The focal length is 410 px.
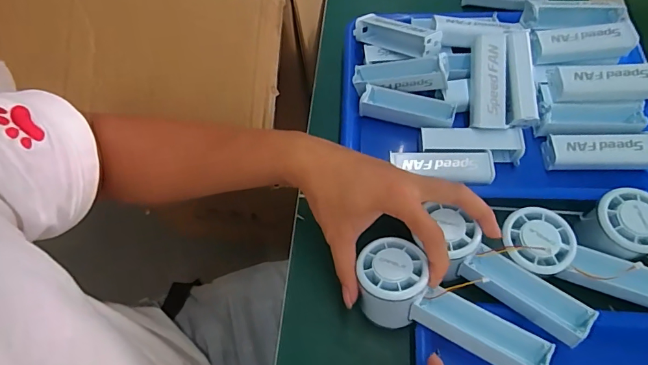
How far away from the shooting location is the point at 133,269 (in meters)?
1.25

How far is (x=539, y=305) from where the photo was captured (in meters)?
0.33

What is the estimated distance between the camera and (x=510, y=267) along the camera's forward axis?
1.112ft

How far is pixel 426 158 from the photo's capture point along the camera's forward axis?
0.41 meters

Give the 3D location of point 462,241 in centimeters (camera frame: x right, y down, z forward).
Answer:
(11.3, 4.8, 33.7)

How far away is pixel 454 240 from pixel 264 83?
24.4 cm

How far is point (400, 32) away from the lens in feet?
1.58

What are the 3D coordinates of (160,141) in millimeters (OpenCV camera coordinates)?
(-141, -36, 356)

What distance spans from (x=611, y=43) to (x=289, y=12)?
0.35 meters

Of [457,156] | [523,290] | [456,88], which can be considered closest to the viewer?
[523,290]

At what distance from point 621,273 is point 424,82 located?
0.25m

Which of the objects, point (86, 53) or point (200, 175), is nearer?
point (200, 175)

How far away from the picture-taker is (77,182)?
305 millimetres

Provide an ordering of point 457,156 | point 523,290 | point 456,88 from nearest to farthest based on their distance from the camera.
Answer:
point 523,290 < point 457,156 < point 456,88

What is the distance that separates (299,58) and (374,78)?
0.316 feet

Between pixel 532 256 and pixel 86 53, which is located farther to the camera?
pixel 86 53

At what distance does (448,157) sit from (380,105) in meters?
0.09

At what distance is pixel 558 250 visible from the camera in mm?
336

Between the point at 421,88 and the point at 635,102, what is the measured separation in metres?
0.22

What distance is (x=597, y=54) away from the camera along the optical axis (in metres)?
0.45

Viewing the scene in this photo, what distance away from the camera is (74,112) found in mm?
313

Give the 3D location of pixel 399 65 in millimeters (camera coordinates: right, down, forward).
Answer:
(83, -128, 451)
